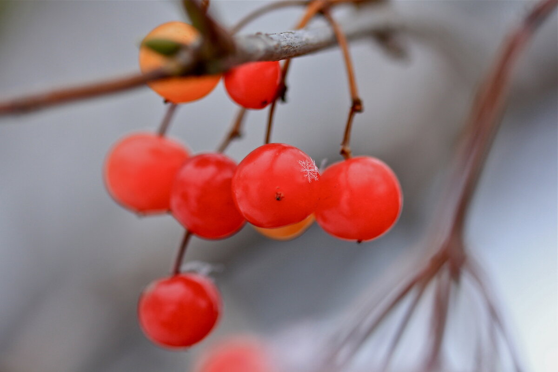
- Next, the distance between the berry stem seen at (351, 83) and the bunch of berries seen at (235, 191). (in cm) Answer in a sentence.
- It's about 1.8 cm.
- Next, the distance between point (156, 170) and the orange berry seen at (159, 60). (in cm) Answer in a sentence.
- It's about 2.2 cm.
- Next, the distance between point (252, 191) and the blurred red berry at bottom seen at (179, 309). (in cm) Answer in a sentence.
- It's about 2.4 cm.
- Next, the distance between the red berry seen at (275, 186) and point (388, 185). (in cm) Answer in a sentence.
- It's about 1.3 cm.
